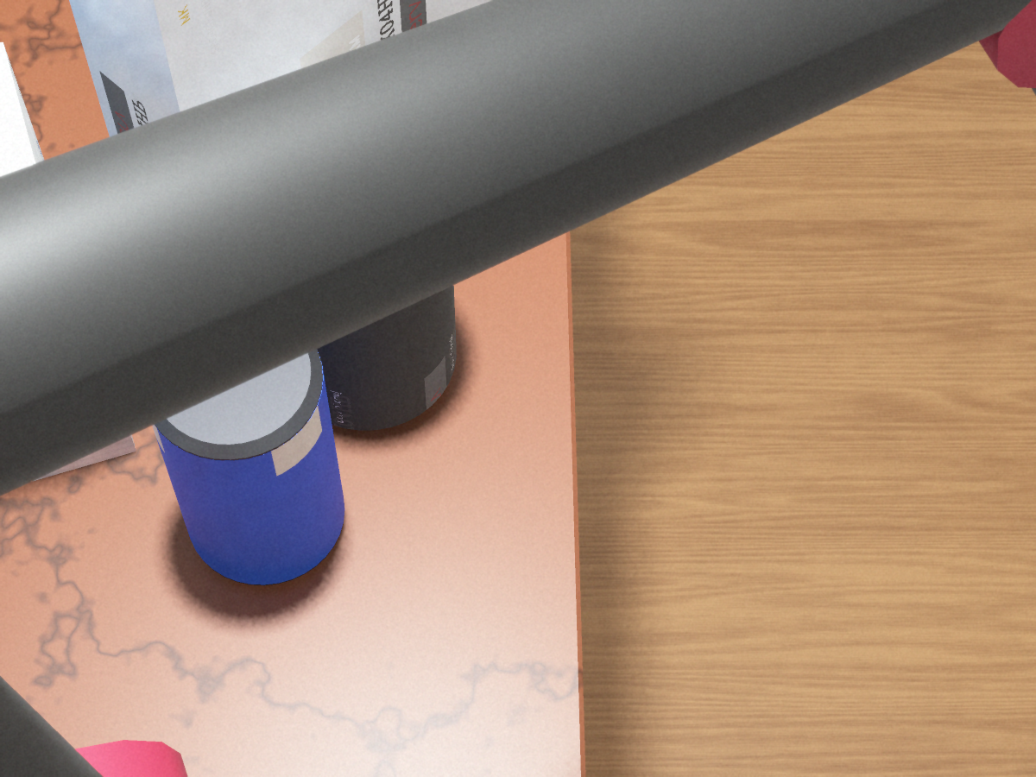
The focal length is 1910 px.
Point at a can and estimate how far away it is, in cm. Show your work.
Position in the image: (259, 475)
Edges: (180, 506), (336, 453)
Size in pixels = sqrt((336 - 180)^2 + (506 - 453)^2) = 165 px
Real size: about 6.4 cm
Distance from the camera = focal length * real size / size in pixels = 1910 * 6.4 / 165 = 74.1 cm
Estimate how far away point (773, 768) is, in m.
1.501
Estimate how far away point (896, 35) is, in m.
0.499
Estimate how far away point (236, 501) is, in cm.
71.7
